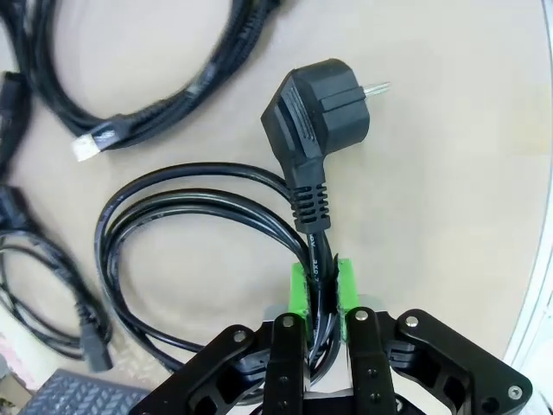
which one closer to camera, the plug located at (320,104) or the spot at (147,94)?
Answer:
Closer: the plug located at (320,104)
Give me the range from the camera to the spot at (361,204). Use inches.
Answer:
I'd estimate 6.8 inches.
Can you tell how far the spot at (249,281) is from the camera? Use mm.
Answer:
200 millimeters from the camera.
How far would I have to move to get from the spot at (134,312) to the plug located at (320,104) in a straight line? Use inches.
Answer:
Looks like 8.3 inches.
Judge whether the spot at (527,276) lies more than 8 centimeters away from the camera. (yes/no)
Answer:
Yes.
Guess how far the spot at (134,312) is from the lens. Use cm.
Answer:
22.5 centimeters from the camera.
